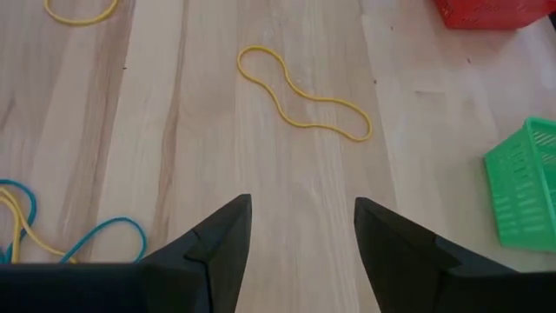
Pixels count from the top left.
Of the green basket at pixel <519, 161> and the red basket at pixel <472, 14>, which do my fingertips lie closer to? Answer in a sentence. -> Of the green basket at pixel <519, 161> and the red basket at pixel <472, 14>, the fingers are closer to the green basket.
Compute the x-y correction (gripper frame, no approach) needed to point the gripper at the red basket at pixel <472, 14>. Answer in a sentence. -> To line the gripper up with the red basket at pixel <472, 14> in its own frame, it should move 21.0 cm right and 9.8 cm up.
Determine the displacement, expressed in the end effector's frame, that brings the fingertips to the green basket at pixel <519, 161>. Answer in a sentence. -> The TCP reaches the green basket at pixel <519, 161> after a tool-frame translation of 19.3 cm right, 3.0 cm down and 12.5 cm forward.
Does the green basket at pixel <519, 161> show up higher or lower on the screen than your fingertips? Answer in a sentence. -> The green basket at pixel <519, 161> is higher in the image.
